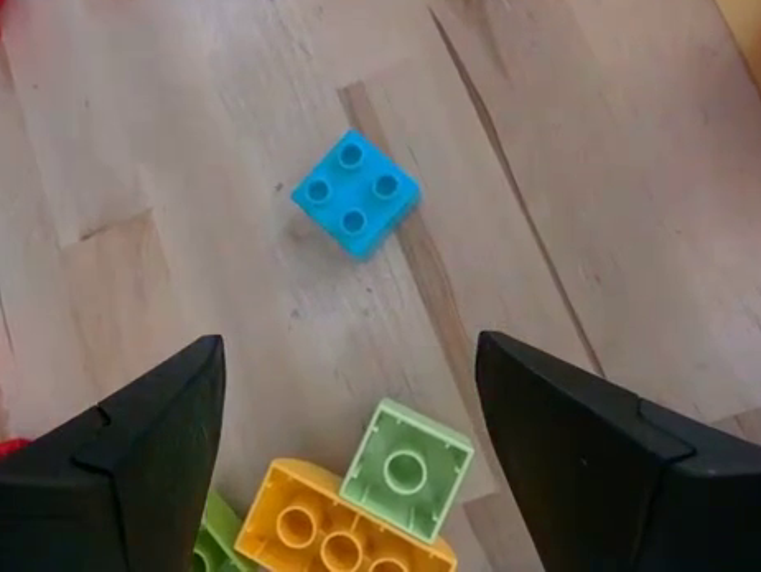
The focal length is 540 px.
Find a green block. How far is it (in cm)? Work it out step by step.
Pixel: (407, 464)
Edges: (383, 518), (431, 420)
Span in the image = √((431 − 383)² + (518 − 420)²) = 109 px
True span ≈ 3.4 cm
Depth = focal length × true span ÷ span in the image = 540 × 3.4 ÷ 109 = 16.8 cm
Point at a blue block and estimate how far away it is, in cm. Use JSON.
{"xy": [356, 192], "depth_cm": 18.1}
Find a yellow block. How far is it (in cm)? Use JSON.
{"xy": [322, 531], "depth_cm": 17.3}
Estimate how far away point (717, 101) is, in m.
0.177
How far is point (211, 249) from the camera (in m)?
0.212
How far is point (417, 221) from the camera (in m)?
0.195
